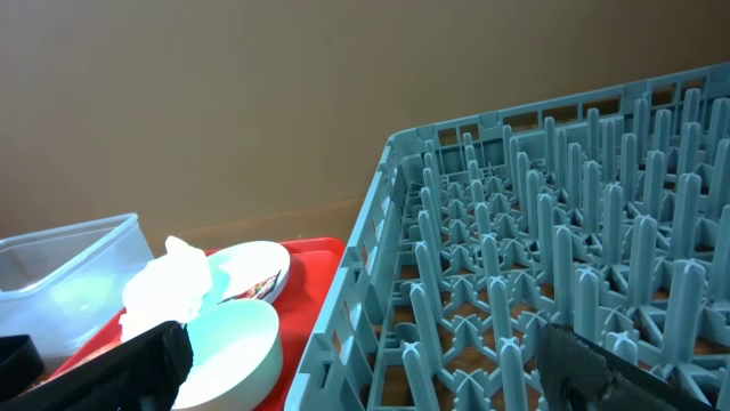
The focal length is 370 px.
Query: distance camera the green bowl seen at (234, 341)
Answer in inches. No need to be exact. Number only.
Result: 14
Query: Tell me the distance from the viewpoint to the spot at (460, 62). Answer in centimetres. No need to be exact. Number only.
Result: 54
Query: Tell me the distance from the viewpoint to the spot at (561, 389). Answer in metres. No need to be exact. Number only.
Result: 0.08
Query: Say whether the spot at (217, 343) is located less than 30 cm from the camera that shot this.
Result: No
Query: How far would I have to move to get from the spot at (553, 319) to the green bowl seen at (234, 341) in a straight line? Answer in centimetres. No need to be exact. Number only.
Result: 29
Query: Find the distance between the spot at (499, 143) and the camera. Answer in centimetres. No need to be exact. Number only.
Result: 55
